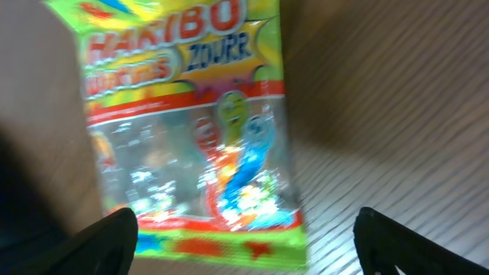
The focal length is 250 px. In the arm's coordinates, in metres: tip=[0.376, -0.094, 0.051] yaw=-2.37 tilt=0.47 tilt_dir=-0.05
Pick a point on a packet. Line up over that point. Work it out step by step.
Packet: at (180, 57)
Where the gripper would land: (266, 195)
Offset right in the image ≈ -0.048 m
Offset up in the image ≈ 0.074 m
Image right, in the arm's axes = (cos(yaw), sin(yaw)) = (cos(-2.37), sin(-2.37)) = (-0.717, -0.697)
Image up, in the arm's axes = (-sin(yaw), cos(yaw)) = (0.697, -0.717)
Move = offset right × image right + offset up × image up = -0.048 × (-0.717, -0.697) + 0.074 × (0.697, -0.717) = (0.086, -0.020) m
New position = tip + move = (0.376, -0.094) + (0.086, -0.020) = (0.462, -0.114) m
Distance to move = √(0.086² + (-0.020)²) = 0.088 m
Lined up before the move (within 0.02 m)? 0.088 ≥ 0.02, so no
